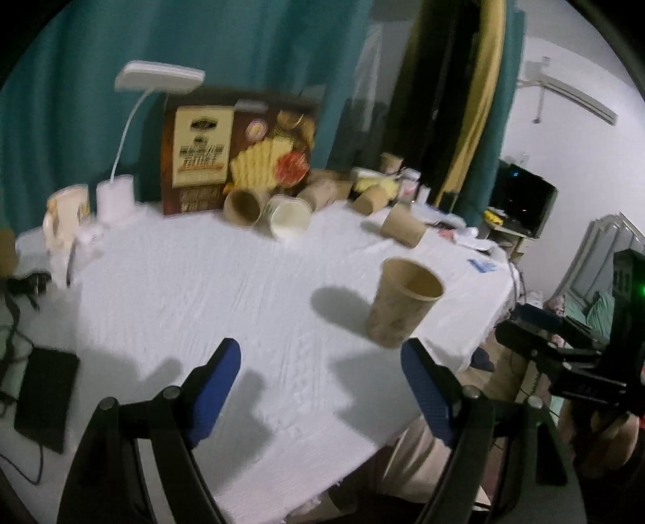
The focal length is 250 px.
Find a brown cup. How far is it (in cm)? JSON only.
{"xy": [390, 313], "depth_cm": 23.9}
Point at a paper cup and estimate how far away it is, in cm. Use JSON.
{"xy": [373, 199], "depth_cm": 58.0}
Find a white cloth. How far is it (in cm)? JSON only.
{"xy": [319, 397], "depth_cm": 20.1}
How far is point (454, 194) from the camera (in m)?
0.678
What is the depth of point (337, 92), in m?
0.515
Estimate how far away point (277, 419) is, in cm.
17.5
